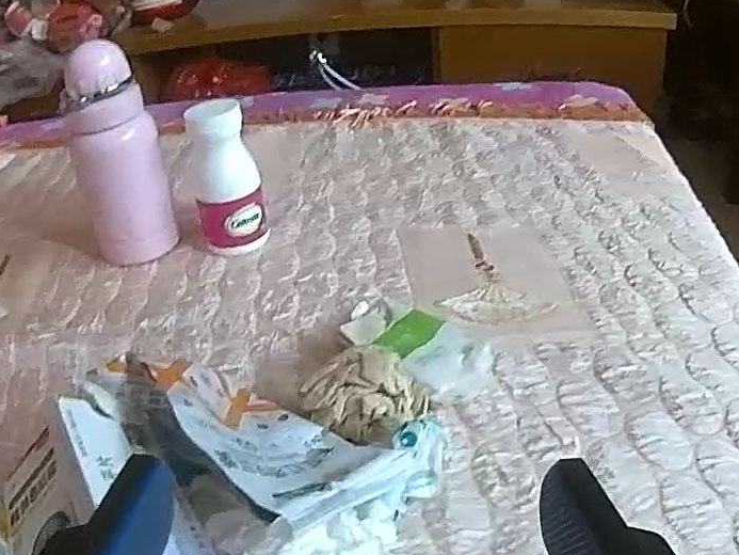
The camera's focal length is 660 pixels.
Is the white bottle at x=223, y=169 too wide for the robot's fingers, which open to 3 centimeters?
Yes.
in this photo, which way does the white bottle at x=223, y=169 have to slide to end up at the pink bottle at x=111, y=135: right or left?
left
